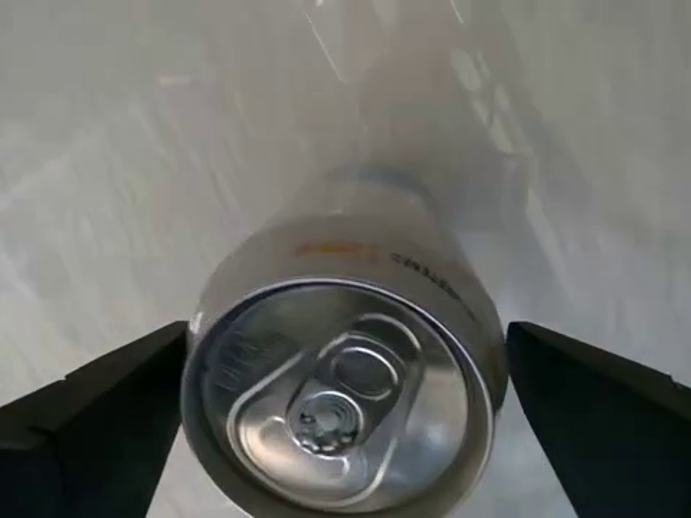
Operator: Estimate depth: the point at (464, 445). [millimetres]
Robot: 95 millimetres
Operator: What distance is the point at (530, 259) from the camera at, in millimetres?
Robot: 195 millimetres
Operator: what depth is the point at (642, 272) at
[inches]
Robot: 7.6 inches
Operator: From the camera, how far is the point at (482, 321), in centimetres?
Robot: 9.5 centimetres
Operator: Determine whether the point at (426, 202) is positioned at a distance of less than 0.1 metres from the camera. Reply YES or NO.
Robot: NO
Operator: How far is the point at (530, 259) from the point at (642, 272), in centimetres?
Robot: 4.4 centimetres
